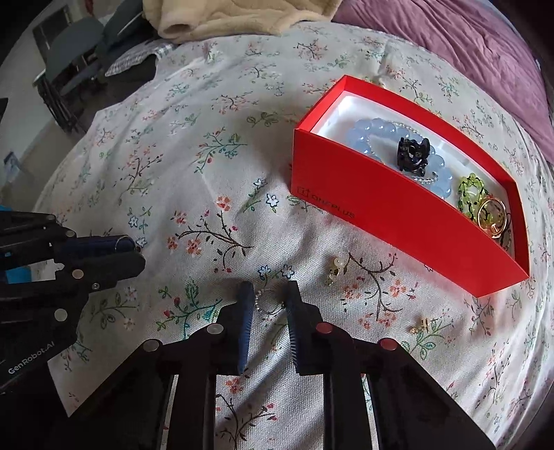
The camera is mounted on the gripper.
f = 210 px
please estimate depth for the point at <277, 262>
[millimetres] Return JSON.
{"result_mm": 125}
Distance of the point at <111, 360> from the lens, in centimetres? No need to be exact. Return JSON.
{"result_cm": 9}
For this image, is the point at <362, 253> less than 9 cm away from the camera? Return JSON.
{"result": false}
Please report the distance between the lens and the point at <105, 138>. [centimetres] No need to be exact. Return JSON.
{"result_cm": 23}
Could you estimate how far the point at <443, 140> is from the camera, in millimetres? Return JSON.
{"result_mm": 114}
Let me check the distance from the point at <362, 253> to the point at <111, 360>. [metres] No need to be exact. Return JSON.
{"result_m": 0.18}
